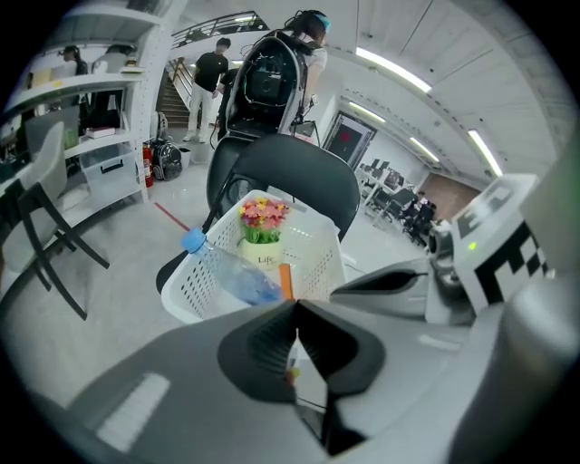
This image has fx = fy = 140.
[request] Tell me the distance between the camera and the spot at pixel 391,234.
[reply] I'd estimate 8.5 feet.
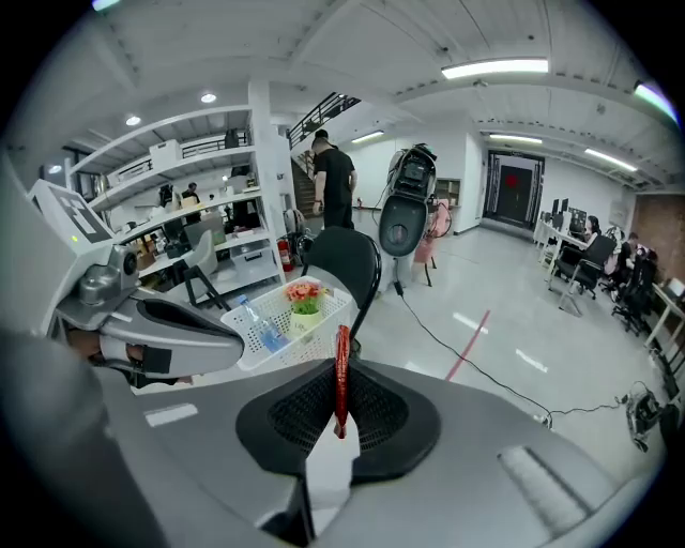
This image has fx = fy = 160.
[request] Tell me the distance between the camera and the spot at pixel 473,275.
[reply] I'd estimate 5.6 feet.
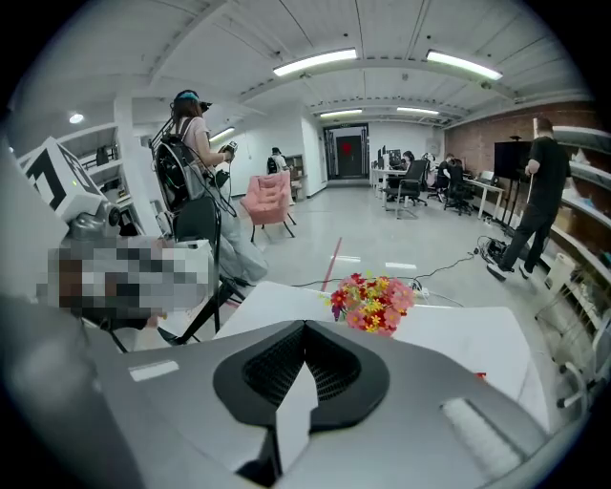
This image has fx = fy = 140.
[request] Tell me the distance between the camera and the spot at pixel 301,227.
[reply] I'd estimate 7.2 feet.
